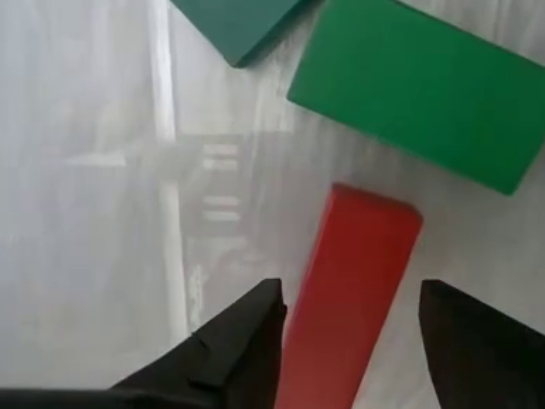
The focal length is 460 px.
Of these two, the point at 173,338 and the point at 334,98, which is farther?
the point at 173,338

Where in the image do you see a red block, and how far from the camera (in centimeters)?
[347,310], 12.5 centimeters

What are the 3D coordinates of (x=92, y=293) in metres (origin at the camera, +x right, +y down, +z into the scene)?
(-0.058, 0.029, 0.149)

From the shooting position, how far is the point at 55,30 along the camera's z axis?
128 mm

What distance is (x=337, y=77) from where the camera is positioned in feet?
0.354

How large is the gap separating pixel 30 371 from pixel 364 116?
0.142 m

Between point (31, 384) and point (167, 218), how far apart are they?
3.25 inches

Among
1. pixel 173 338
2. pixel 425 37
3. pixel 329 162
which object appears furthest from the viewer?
pixel 173 338

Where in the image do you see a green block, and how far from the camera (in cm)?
(432,79), 10.5 cm

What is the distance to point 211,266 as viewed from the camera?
142mm

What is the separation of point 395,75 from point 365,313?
2.47 inches

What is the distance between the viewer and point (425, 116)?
10.7 cm

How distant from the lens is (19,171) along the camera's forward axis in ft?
0.461

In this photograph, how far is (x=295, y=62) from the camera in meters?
0.123

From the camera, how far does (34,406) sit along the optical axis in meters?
0.036

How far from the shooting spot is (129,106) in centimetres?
13.2

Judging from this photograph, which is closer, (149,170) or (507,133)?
(507,133)

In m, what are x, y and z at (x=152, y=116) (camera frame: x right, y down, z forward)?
(-0.034, -0.025, 0.132)
